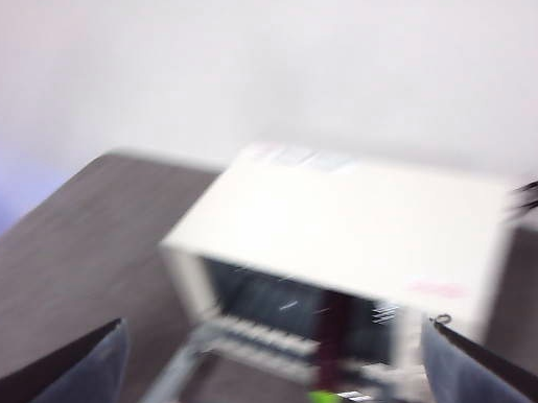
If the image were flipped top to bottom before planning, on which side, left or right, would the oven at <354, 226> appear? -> Right
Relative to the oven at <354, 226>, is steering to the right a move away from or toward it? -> Toward
